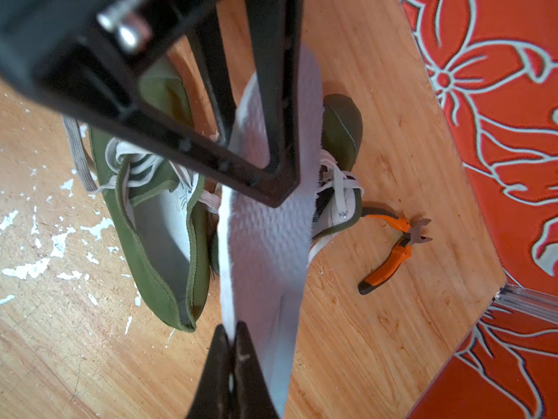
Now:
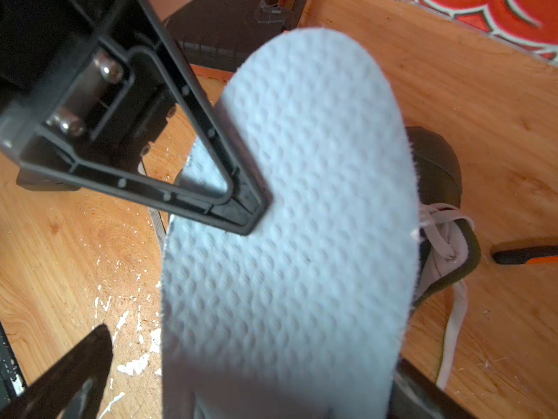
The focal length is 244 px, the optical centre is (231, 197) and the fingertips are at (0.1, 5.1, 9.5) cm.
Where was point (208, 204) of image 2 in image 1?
[257, 179]
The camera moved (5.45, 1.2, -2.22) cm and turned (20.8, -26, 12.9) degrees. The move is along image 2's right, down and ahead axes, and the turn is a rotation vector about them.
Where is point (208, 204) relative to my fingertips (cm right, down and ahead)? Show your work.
In image 1: (257, 179)
Lens distortion: small
Without the rotation = (257, 179) rotated by (-20.8, 26, -12.9) degrees = (393, 254)
Parallax in x = 393 − 208 = 185 px
Pixels from centre = 393 − 231 = 162 px
Depth = (focal length × move right − pixels from centre × move ahead) ÷ parallax = (244 × 5.45 − 162 × (-2.22)) ÷ 185 = (1329.8 − (-359.64)) ÷ 185 = 1689.44 ÷ 185 = 9.1 cm
Right of the camera = (x − centre x) × depth ÷ focal length = (208 − 231) × 9.1 ÷ 244 = -0.9 cm
Down from the camera = (y − centre y) × depth ÷ focal length = (204 − 197) × 9.1 ÷ 244 = 0.3 cm
Offset = (right, down, depth) − fingertips = (-0.9, 0.3, 9.1) − (0.1, 5.1, 9.5) = (-1.0, -4.8, -0.4) cm
Is that point where the fingertips would close? no
